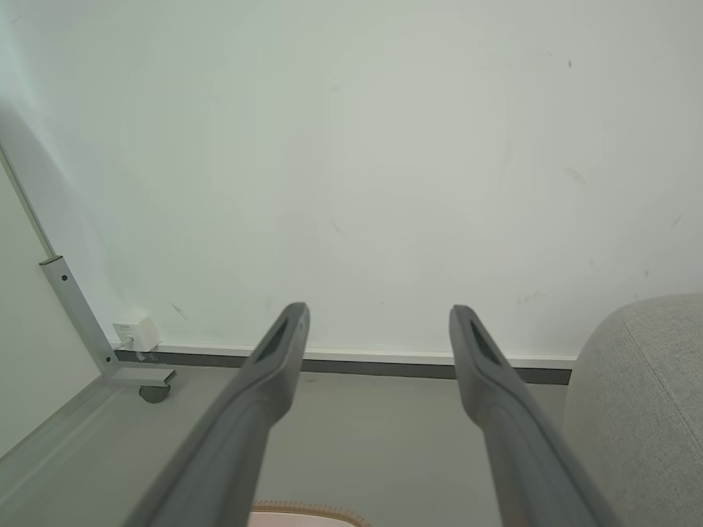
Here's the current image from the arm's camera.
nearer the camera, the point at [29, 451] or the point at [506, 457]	The point at [506, 457].
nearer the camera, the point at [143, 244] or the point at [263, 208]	The point at [263, 208].
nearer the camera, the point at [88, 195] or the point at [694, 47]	The point at [694, 47].
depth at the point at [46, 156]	87.0 cm.
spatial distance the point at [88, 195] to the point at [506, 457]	105.1 cm.
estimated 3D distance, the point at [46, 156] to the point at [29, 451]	65.0 cm.
